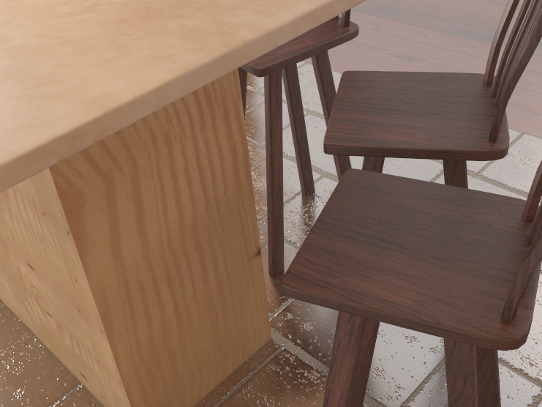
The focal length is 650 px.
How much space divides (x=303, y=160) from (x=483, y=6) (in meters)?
2.31

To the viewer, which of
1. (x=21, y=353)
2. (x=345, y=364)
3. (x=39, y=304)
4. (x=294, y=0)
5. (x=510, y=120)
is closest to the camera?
(x=294, y=0)

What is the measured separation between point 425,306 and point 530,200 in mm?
315

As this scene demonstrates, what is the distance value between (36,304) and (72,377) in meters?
0.29

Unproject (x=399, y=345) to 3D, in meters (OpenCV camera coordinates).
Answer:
(0.42, 0.46, 2.14)

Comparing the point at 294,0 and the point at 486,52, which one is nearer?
the point at 294,0

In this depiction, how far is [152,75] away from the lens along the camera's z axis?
1.02 metres

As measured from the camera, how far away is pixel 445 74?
1.77 meters

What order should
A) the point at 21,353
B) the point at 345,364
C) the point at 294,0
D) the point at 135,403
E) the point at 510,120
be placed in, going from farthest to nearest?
the point at 510,120 > the point at 21,353 > the point at 135,403 > the point at 345,364 > the point at 294,0

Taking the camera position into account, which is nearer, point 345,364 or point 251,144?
point 345,364

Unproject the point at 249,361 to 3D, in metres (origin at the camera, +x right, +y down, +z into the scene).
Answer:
(-0.07, 0.51, 2.14)

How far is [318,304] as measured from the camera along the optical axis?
1.18 m

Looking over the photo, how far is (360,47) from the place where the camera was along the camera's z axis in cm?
393

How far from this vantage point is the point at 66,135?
899mm

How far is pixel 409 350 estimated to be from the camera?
2.12 m

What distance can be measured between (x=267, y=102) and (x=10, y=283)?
1.05m

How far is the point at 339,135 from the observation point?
158 cm

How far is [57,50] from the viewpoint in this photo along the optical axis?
113 cm

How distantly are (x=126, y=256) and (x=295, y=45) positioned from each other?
88 centimetres

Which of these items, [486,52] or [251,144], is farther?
[486,52]

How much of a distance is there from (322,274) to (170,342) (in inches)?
29.9

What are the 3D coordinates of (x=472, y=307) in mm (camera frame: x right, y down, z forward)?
(340, 174, 1117)

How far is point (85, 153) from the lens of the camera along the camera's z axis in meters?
1.36
